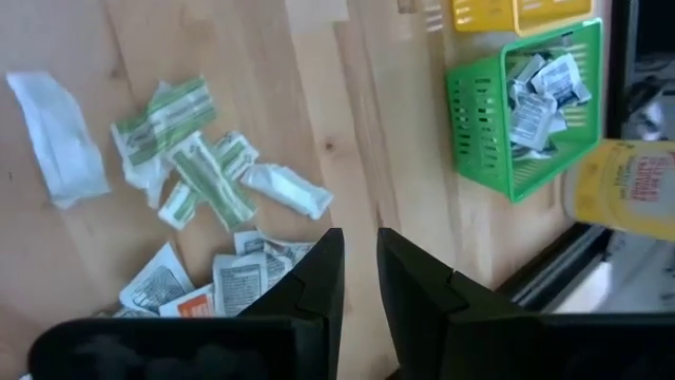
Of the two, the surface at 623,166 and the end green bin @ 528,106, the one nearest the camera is the end green bin @ 528,106.
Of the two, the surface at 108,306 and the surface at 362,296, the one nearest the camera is the surface at 108,306.
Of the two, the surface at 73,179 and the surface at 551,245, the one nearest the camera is the surface at 73,179.
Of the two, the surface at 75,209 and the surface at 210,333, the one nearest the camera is the surface at 210,333.
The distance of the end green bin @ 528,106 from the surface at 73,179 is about 29 cm.
